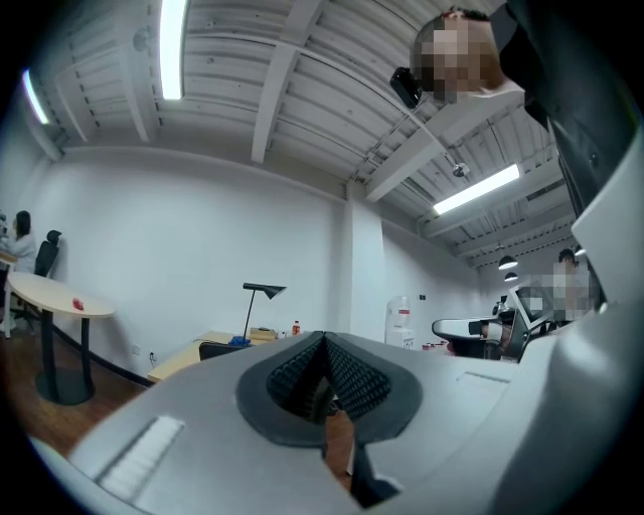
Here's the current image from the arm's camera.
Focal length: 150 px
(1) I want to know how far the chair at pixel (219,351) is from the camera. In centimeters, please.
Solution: approx. 30.7 centimeters
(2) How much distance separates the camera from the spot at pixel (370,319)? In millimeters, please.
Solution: approx. 1655 millimeters
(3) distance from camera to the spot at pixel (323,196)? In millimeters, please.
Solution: approx. 2130 millimeters
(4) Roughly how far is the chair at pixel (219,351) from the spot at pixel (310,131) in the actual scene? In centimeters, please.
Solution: approx. 218.8 centimeters
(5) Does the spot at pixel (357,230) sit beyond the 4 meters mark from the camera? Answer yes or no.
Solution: no
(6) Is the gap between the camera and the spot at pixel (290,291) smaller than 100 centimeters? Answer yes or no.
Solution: no
